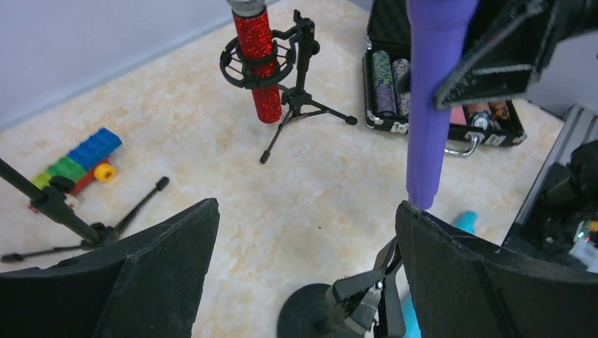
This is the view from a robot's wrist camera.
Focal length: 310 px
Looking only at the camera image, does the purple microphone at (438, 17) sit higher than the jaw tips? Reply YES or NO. YES.
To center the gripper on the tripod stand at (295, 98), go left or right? I'm going with left.
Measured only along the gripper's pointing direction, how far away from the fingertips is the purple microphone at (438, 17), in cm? Something like 11.6 centimetres.
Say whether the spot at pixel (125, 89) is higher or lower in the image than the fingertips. In the image, the spot at pixel (125, 89) appears higher than the fingertips.
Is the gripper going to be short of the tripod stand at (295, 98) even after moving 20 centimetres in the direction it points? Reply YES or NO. YES
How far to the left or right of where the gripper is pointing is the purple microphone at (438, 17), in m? 0.086 metres to the right, more or less.
